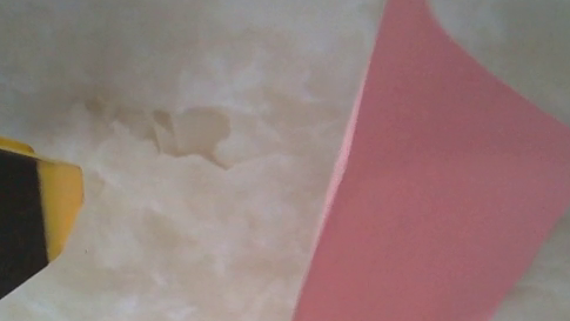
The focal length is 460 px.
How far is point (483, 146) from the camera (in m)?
0.21
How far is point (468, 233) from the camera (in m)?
0.21
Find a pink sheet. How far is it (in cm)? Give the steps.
Pixel: (458, 179)
Edges: (341, 159), (553, 224)
Size in the image = sqrt((553 - 341)^2 + (224 - 159)^2) = 222 px
Real size ≈ 10.0 cm
Distance = focal length * real size / size in the image = 460 * 10.0 / 222 = 20.7 cm
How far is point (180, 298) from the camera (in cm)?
23.8
